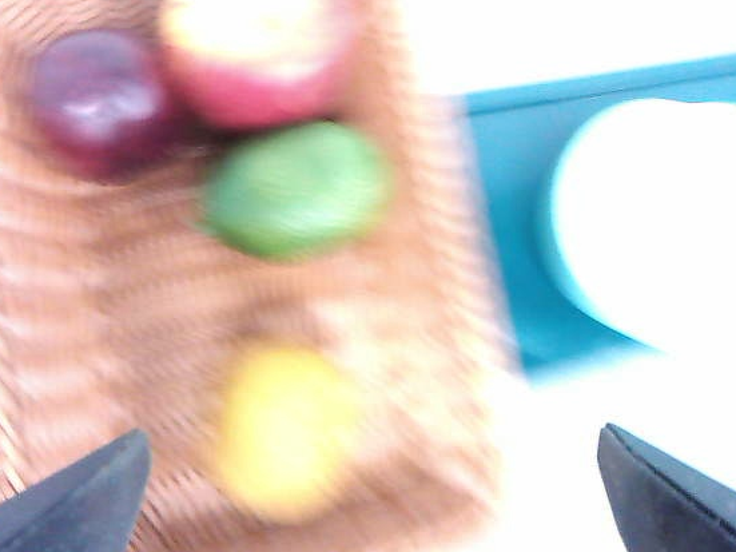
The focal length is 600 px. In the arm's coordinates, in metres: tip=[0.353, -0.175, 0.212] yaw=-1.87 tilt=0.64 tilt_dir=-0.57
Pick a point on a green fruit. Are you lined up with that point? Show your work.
Green fruit: at (302, 190)
Where the gripper would land if lowered vertically: (317, 449)
Error right in the picture ≈ -0.010 m
Error up in the picture ≈ 0.107 m
Picture right, in the arm's axes = (cos(yaw), sin(yaw)) = (cos(-1.87), sin(-1.87)) = (-0.295, -0.956)
Picture up, in the arm's axes = (-sin(yaw), cos(yaw)) = (0.956, -0.295)
Move = error right × picture right + error up × picture up = -0.010 × (-0.295, -0.956) + 0.107 × (0.956, -0.295) = (0.105, -0.022) m
Target = tip + move = (0.353, -0.175) + (0.105, -0.022) = (0.458, -0.197) m
Length of the move = √(0.105² + (-0.022)²) = 0.107 m
Lined up (within 0.02 m)? 0.107 ≥ 0.02, so no
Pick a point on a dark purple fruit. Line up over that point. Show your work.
Dark purple fruit: at (106, 108)
Where the gripper would land if lowered vertically: (317, 449)
Error right in the picture ≈ -0.089 m
Error up in the picture ≈ 0.133 m
Picture right, in the arm's axes = (cos(yaw), sin(yaw)) = (cos(-1.87), sin(-1.87)) = (-0.295, -0.956)
Picture up, in the arm's axes = (-sin(yaw), cos(yaw)) = (0.956, -0.295)
Move = error right × picture right + error up × picture up = -0.089 × (-0.295, -0.956) + 0.133 × (0.956, -0.295) = (0.153, 0.046) m
Target = tip + move = (0.353, -0.175) + (0.153, 0.046) = (0.506, -0.129) m
Length of the move = √(0.153² + 0.046²) = 0.160 m
Already lined up (within 0.02 m)? 0.160 ≥ 0.02, so no
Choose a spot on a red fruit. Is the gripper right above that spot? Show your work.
Red fruit: at (257, 46)
Where the gripper would land if lowered vertically: (317, 449)
Error right in the picture ≈ -0.031 m
Error up in the picture ≈ 0.157 m
Picture right, in the arm's axes = (cos(yaw), sin(yaw)) = (cos(-1.87), sin(-1.87)) = (-0.295, -0.956)
Picture up, in the arm's axes = (-sin(yaw), cos(yaw)) = (0.956, -0.295)
Move = error right × picture right + error up × picture up = -0.031 × (-0.295, -0.956) + 0.157 × (0.956, -0.295) = (0.159, -0.017) m
Target = tip + move = (0.353, -0.175) + (0.159, -0.017) = (0.512, -0.192) m
Length of the move = √(0.159² + (-0.017)²) = 0.160 m
Lined up (within 0.02 m)? 0.160 ≥ 0.02, so no
